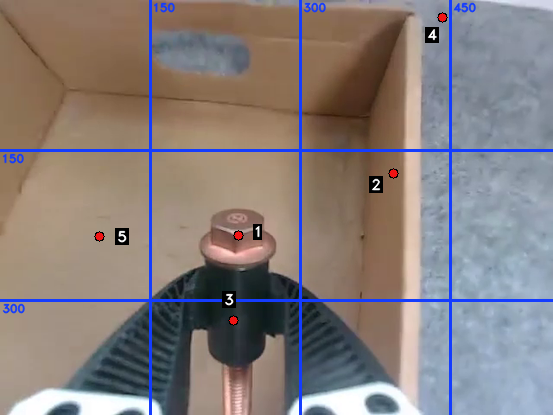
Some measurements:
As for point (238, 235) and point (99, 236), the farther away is point (99, 236).
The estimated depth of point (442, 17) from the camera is 23.1 centimeters.
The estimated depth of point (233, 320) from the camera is 11.1 centimeters.
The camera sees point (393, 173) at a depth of 13.7 centimeters.
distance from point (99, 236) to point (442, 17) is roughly 22.8 centimeters
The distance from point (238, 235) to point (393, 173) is 6.5 centimeters.
